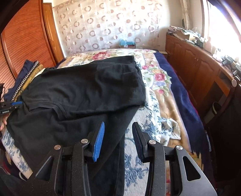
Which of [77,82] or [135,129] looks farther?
[77,82]

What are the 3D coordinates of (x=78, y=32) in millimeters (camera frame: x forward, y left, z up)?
(1554, 898, 1538)

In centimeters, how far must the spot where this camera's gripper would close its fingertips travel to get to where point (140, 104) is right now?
7.6

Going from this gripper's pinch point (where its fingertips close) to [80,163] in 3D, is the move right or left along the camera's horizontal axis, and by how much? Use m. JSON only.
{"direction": "left", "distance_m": 0.027}

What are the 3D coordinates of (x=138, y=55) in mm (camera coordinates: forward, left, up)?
(1057, -266, 559)

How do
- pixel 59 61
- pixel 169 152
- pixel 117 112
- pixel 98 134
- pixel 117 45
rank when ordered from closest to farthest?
1. pixel 169 152
2. pixel 98 134
3. pixel 117 112
4. pixel 59 61
5. pixel 117 45

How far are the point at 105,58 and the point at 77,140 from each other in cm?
109.3

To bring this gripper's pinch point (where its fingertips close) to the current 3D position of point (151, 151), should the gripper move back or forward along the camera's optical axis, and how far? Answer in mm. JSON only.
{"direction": "back", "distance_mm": 59}

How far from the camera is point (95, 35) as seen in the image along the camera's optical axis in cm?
163.9

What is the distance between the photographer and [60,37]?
1.595 m

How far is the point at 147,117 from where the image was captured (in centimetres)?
16.6

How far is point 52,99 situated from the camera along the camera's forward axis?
23.3 cm

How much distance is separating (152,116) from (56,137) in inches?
7.80

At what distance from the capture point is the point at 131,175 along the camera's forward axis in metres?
0.102

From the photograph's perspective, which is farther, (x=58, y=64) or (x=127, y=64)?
(x=58, y=64)

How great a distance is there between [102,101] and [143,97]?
0.087m

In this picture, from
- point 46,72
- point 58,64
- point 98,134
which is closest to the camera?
point 98,134

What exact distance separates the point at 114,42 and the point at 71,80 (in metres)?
1.922

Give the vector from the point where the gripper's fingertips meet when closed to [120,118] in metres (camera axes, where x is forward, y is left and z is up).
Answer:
(0.032, -0.003, 0.004)

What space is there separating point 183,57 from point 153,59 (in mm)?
686

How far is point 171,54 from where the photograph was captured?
4.964 ft

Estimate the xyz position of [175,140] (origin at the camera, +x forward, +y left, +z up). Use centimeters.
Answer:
(34.7, -27.2, -19.1)

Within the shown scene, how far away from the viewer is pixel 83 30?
5.014 ft

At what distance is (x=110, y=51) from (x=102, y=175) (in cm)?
137.5

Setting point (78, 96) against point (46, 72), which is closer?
point (78, 96)

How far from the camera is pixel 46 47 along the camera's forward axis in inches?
34.99

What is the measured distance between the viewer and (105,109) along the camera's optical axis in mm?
176
